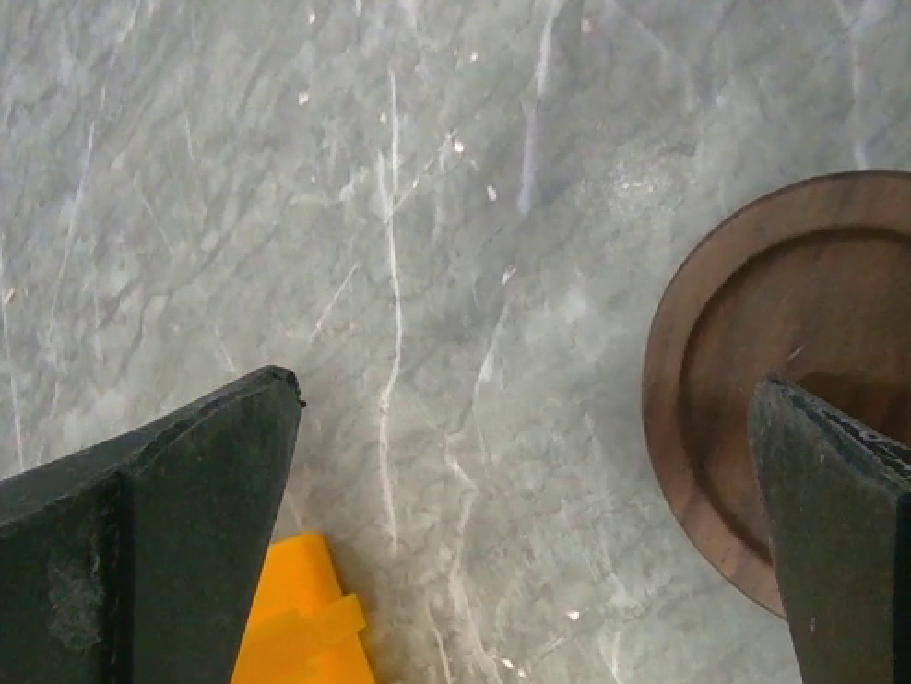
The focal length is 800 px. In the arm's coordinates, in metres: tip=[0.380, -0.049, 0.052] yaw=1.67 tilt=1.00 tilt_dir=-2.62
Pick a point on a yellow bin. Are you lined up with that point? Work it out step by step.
Yellow bin: at (301, 672)
Spot straight below the gripper: (617, 364)
Offset right in the picture ≈ -0.079 m
Offset up in the picture ≈ -0.084 m
Picture right, in the arm's axes = (cos(yaw), sin(yaw)) = (cos(1.67), sin(1.67)) = (-0.099, 0.995)
Picture up, in the arm's axes = (-sin(yaw), cos(yaw)) = (-0.995, -0.099)
Move = offset right × picture right + offset up × picture up = -0.079 × (-0.099, 0.995) + (-0.084) × (-0.995, -0.099) = (0.091, -0.070) m
New position = tip + move = (0.380, -0.049) + (0.091, -0.070) = (0.471, -0.119) m
Length of the move = √(0.091² + (-0.070)²) = 0.115 m
Lined up (within 0.02 m)? 0.115 ≥ 0.02, so no
